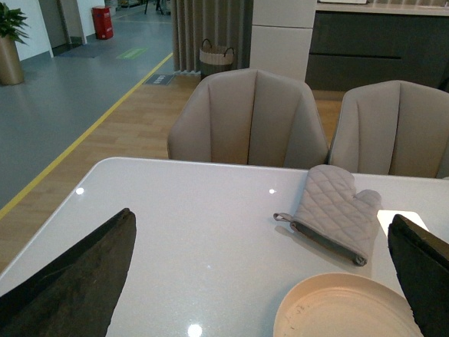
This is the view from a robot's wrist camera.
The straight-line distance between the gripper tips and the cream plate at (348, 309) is 0.42 m.
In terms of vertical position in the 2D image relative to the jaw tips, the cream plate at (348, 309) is further down.
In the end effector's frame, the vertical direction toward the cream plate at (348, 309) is down.
